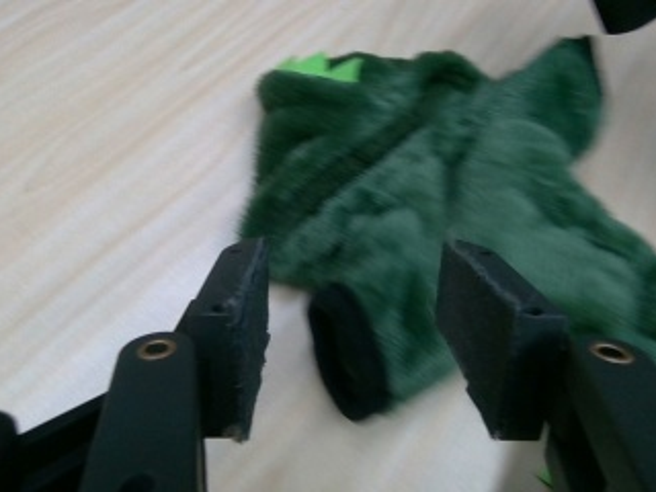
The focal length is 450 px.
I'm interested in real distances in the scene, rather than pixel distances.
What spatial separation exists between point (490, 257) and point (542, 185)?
0.306 feet

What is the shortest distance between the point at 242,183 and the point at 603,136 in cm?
19.5

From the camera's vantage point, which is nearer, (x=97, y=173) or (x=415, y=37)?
(x=97, y=173)

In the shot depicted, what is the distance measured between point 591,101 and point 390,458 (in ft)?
0.535

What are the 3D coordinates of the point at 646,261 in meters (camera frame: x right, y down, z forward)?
(0.122, 0.006, 0.172)

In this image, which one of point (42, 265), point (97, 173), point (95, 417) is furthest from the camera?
point (97, 173)

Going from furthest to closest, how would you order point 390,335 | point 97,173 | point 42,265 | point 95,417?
1. point 97,173
2. point 42,265
3. point 390,335
4. point 95,417

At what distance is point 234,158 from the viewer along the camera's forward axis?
8.48 inches

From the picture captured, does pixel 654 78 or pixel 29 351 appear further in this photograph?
pixel 654 78

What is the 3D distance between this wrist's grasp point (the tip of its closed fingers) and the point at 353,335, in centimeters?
3.8

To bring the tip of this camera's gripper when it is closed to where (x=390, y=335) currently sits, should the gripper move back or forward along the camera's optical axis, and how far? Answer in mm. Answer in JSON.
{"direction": "forward", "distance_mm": 35}

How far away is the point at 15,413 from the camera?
158 millimetres

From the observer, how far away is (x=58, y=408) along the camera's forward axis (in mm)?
160

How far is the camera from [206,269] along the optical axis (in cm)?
18.9

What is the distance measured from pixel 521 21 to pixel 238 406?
29.8cm

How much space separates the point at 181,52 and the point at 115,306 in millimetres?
147

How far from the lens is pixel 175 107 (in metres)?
0.226

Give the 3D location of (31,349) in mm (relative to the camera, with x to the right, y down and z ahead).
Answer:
(-115, 40, 168)

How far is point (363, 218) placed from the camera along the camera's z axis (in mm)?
173

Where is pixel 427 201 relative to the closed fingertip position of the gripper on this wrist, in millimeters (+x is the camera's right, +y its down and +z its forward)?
(32, -24, 58)

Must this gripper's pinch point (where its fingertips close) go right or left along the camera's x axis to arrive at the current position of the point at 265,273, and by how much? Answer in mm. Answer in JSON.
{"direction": "left", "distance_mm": 20}

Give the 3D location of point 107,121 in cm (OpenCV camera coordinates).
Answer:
(-11.0, -6.2, 21.9)

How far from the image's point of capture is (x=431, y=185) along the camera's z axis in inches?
6.97

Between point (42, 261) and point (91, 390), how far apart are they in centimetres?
6.1

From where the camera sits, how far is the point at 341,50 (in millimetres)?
255

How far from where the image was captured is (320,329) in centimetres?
15.5

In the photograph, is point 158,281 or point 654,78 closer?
point 158,281
